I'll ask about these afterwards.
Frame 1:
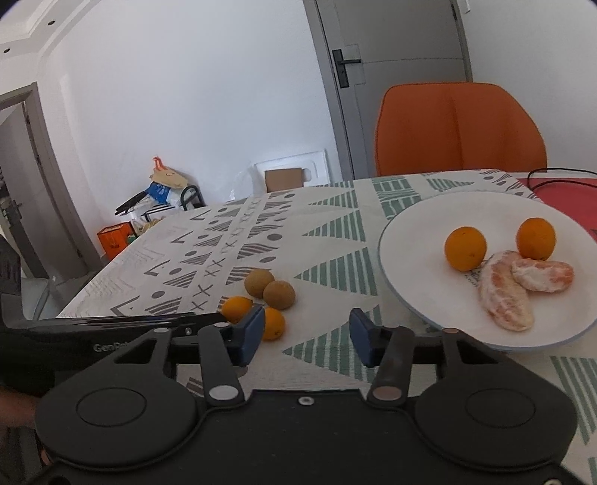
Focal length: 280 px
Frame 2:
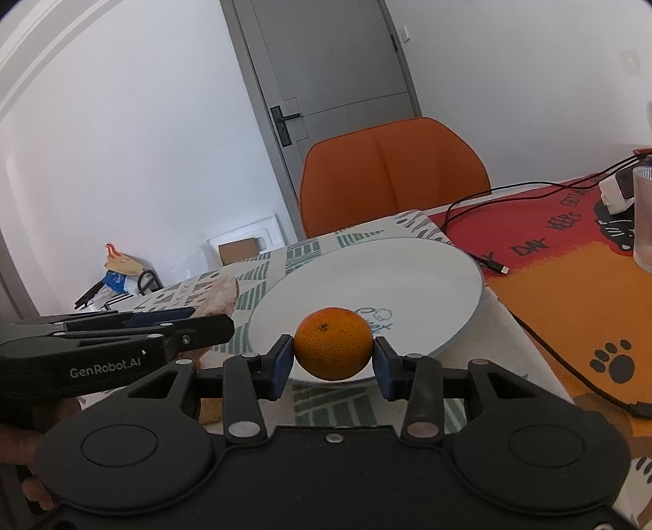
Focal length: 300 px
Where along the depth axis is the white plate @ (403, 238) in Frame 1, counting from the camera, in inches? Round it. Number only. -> 9
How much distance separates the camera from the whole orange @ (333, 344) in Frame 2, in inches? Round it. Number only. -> 5
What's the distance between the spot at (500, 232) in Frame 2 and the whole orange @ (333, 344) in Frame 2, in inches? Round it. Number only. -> 13
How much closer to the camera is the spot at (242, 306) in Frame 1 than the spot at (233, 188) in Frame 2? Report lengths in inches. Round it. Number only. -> 55
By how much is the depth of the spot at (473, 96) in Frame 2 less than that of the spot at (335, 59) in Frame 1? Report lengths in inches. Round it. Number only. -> 14
